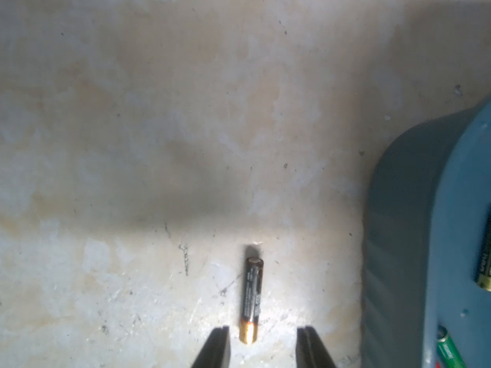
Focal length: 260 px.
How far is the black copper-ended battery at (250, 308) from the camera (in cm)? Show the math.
True size ≈ 4.5 cm
Endpoints: (247, 344), (255, 256)
Size in the image = sqrt((255 - 247)^2 + (344 - 256)^2) = 88 px
Distance = focal length * true size / size in the image = 260 * 4.5 / 88 = 13.3 cm
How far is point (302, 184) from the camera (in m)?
0.145
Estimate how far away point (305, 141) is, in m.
0.143
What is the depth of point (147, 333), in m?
0.143
